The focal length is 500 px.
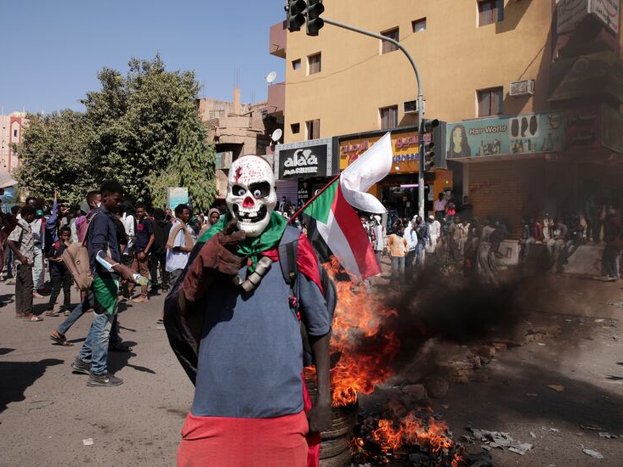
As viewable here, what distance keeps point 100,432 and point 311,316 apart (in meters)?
2.80

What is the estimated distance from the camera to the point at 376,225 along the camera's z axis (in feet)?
50.3

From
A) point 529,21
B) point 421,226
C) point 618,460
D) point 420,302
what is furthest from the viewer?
point 529,21

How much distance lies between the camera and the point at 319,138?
2443cm

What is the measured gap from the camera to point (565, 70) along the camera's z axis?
7638 millimetres

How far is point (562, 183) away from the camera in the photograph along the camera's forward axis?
6847mm

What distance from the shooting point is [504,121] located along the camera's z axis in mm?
17197

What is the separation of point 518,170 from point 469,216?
586 centimetres

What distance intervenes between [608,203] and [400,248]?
5404mm

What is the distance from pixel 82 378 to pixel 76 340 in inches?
70.9

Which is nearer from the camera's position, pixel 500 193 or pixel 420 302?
pixel 420 302

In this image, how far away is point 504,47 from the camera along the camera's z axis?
1773 cm

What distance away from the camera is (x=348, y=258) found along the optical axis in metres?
3.87

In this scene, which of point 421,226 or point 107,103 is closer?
point 421,226

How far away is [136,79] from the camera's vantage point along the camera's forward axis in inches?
1032

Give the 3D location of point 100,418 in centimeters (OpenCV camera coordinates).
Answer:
(-178, 157, 427)

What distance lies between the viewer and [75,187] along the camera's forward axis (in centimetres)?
3033

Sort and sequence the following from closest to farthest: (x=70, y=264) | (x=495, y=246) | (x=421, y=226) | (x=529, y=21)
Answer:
(x=70, y=264) → (x=495, y=246) → (x=421, y=226) → (x=529, y=21)

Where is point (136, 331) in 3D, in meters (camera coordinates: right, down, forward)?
(-2.57, 1.44, 7.40)

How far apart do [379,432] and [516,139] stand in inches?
424

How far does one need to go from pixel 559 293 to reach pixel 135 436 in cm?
794

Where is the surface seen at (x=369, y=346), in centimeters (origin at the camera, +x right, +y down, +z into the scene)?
(57, 111, 489)

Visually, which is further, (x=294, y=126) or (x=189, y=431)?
(x=294, y=126)
